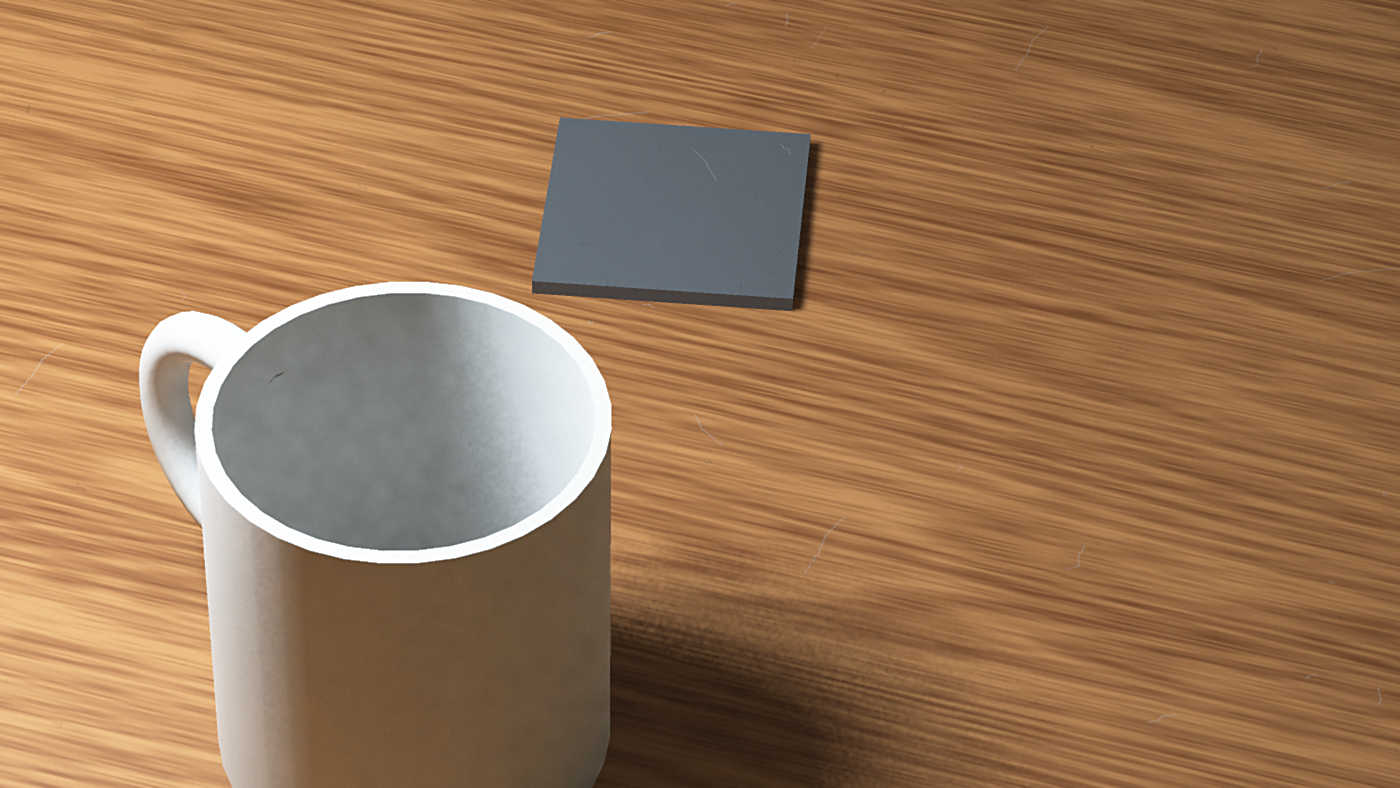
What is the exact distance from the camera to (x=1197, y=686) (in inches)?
37.76

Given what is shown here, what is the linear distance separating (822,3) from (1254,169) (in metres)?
0.115

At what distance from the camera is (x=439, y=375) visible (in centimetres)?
93.2

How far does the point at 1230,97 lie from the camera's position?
1.102 metres

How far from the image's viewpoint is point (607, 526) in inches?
35.48

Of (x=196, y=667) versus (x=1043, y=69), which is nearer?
(x=196, y=667)

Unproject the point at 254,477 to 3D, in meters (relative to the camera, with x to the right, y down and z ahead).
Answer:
(-0.087, 0.016, 0.927)

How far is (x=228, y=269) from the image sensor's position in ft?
3.446

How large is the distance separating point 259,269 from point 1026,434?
0.176 meters

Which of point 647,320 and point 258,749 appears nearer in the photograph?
point 258,749

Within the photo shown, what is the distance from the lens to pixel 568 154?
1.076 metres

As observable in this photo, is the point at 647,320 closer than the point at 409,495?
No

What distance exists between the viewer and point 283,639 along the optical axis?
0.884m

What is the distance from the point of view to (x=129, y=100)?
1094 millimetres

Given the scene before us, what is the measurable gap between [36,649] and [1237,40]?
1.094 feet

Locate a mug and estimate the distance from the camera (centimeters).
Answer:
(396, 469), 94.9 centimeters

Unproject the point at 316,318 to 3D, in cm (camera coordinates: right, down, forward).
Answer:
(-7.4, -1.5, 91.5)

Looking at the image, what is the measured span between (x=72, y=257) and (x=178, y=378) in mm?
118
